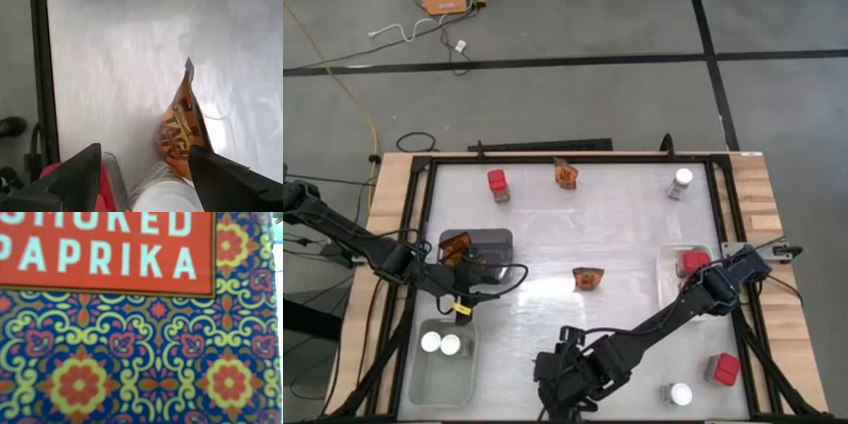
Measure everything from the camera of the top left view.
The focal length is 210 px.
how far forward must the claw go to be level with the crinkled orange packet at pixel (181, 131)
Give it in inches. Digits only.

1.1

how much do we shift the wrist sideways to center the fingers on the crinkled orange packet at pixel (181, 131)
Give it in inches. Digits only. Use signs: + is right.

+1.0

